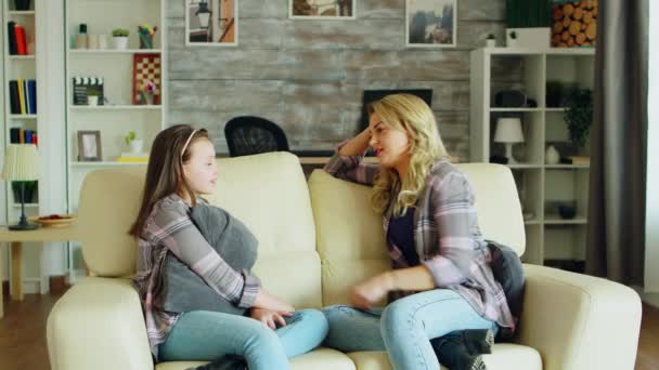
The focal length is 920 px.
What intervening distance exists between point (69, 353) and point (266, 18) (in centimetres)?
432

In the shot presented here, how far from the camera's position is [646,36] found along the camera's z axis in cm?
503

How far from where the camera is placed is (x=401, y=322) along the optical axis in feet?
8.10

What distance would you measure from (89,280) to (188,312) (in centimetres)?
33

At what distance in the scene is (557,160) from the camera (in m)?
6.27

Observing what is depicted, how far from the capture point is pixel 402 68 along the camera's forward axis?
637cm

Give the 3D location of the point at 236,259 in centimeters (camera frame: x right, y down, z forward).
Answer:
(-27, 22, 270)

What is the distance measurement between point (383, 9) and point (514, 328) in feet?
12.9

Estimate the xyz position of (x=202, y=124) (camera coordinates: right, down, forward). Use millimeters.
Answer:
(-874, -413, 6297)

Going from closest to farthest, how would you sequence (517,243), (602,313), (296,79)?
(602,313) < (517,243) < (296,79)

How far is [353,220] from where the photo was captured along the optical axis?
302 cm

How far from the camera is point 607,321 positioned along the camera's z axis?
2543 mm

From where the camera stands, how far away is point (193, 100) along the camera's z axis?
6270mm

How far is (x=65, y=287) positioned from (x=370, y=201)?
3378 millimetres

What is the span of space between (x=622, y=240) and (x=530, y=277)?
2.63 m

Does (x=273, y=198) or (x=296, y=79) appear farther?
(x=296, y=79)

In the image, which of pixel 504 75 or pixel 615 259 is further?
pixel 504 75

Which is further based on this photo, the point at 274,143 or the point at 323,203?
the point at 274,143

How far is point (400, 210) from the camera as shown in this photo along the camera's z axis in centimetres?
281

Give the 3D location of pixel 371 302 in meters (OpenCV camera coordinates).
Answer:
(0.12, 0.34, 2.64)

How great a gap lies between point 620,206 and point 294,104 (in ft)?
7.54

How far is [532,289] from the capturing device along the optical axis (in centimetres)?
278

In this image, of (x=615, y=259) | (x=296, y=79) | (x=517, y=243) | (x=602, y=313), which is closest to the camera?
(x=602, y=313)
